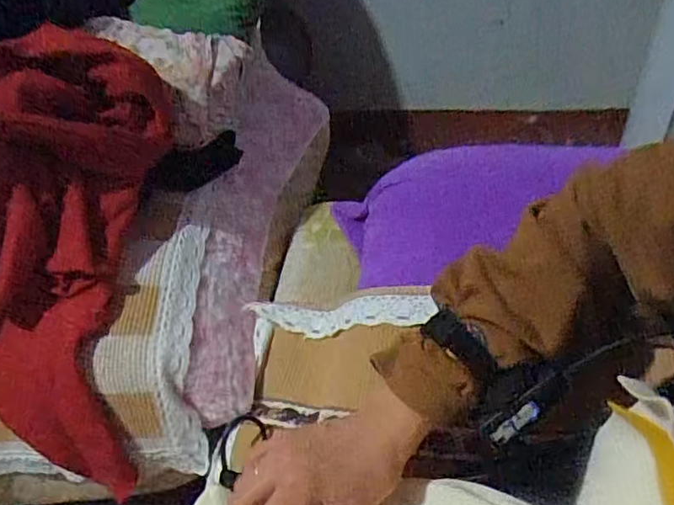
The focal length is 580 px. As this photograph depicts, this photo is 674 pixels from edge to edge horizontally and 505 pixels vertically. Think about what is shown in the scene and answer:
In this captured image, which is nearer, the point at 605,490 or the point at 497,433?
the point at 605,490

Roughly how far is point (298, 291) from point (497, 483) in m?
0.274

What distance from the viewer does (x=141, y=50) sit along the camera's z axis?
574mm

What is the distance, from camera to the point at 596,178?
41.1 centimetres

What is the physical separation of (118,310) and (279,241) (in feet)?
0.732

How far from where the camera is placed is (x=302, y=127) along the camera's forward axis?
2.678 feet

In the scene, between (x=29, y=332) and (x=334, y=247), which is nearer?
(x=29, y=332)

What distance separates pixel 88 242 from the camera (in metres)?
0.531

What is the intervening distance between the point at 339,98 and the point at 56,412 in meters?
0.702

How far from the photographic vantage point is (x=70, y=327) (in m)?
0.512

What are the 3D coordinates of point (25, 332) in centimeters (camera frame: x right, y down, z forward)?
(-28.7, 7.4, 52.7)

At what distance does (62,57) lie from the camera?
0.501m

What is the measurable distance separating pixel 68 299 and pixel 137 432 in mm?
139

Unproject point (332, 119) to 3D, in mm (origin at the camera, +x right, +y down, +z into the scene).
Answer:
(-7, -200, 878)

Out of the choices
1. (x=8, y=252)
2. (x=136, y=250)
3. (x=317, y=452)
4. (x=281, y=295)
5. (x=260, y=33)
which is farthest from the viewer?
(x=260, y=33)

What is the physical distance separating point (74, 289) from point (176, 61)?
0.244m

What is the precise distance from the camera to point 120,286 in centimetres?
54.2

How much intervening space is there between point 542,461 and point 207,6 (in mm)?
587

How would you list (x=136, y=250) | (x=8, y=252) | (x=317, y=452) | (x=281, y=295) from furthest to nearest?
(x=281, y=295)
(x=136, y=250)
(x=8, y=252)
(x=317, y=452)

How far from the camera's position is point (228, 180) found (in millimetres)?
663

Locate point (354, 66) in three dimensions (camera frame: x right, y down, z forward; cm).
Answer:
(2.7, -29.2, 91.1)

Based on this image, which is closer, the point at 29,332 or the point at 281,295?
the point at 29,332

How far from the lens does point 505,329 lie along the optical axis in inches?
15.64
